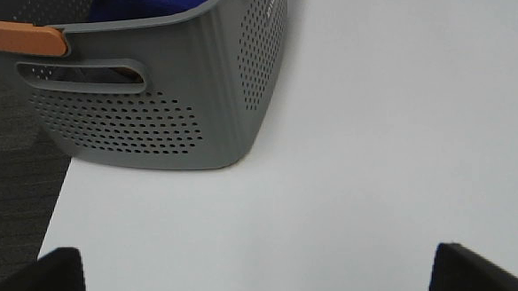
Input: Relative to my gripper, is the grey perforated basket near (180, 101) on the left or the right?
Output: left
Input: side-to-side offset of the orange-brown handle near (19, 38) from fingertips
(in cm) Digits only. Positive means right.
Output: -18.1
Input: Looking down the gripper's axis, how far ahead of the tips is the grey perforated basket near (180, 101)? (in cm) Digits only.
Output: 28.0
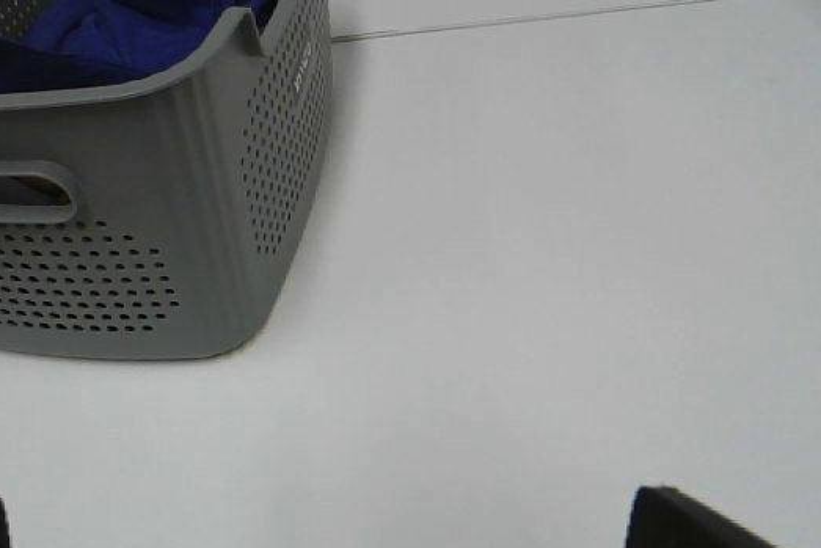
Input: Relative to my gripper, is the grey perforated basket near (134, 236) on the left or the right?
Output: left
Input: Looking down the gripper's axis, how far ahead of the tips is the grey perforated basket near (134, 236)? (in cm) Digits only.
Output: 27.6
